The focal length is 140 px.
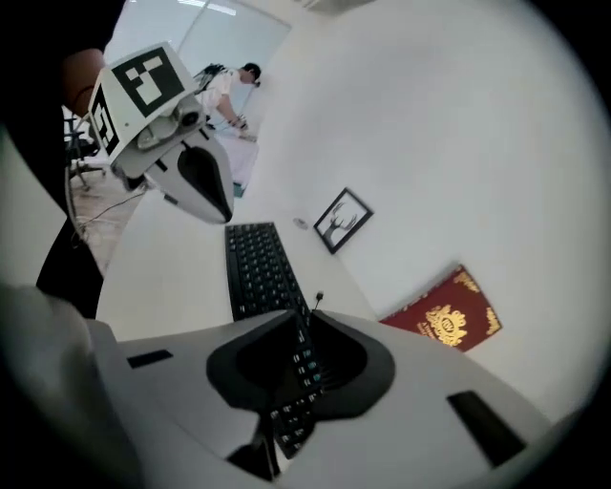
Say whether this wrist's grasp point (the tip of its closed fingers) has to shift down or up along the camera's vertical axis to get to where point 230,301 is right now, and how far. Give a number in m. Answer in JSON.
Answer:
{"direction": "down", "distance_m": 0.049}

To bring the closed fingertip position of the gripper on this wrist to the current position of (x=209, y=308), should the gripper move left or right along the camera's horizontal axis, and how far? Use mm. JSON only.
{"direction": "left", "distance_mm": 147}

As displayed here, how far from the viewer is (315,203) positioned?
645 mm

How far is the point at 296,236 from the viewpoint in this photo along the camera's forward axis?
48.4 cm

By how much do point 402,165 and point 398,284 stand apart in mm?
351

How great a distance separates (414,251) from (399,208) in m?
0.13

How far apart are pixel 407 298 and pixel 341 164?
53.2cm

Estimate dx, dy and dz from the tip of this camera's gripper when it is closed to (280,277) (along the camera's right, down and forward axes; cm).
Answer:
(-4.7, 2.1, 18.9)

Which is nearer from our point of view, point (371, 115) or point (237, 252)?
point (237, 252)

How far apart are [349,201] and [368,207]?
0.08 metres

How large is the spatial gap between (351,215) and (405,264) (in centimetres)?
23.2

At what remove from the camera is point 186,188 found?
114 mm

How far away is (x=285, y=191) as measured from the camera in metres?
0.86

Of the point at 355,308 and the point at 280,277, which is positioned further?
the point at 355,308

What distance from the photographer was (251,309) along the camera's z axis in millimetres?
220

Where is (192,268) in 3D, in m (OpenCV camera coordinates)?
(-0.205, 0.048, 0.220)

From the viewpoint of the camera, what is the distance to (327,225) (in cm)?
55.1

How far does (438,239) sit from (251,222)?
1.684 ft

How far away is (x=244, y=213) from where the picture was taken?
16.65 inches

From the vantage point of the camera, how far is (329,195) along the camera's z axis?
0.58 metres

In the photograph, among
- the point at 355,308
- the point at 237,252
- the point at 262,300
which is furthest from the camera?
the point at 355,308

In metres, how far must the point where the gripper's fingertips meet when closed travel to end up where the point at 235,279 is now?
0.19

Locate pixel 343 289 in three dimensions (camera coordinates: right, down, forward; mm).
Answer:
(111, 141, 407)

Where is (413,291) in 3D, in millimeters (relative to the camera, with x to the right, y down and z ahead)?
(291, 133, 323)

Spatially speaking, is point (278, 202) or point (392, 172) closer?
point (392, 172)

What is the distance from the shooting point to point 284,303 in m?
0.26

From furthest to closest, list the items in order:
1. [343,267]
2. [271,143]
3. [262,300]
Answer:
[271,143], [343,267], [262,300]
